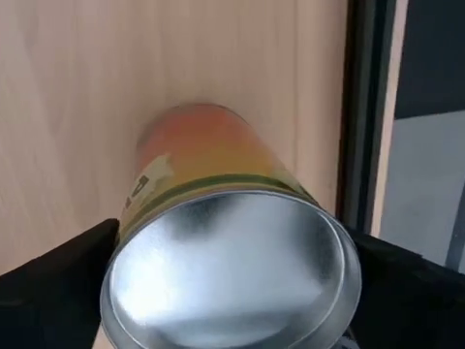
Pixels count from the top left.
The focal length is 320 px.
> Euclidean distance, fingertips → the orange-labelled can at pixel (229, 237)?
2.5 centimetres
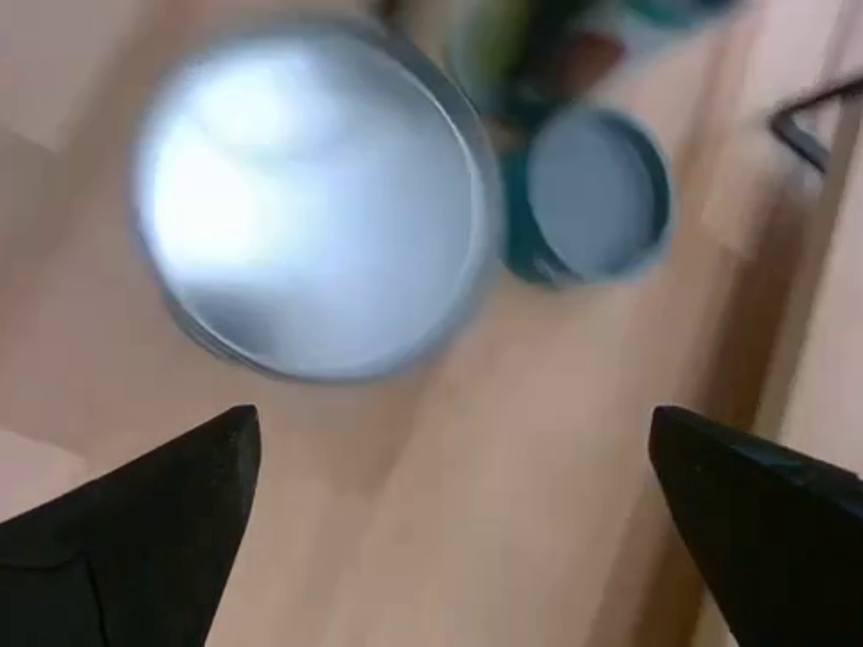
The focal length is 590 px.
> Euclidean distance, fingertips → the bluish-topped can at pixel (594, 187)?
13.7 centimetres
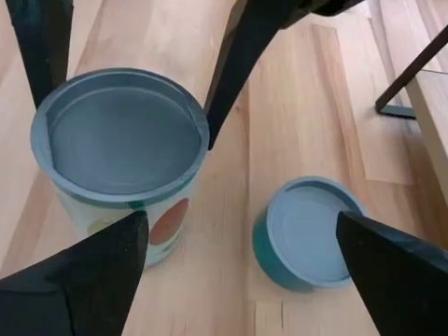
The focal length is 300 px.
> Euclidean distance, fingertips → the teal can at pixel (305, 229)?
7.9 centimetres
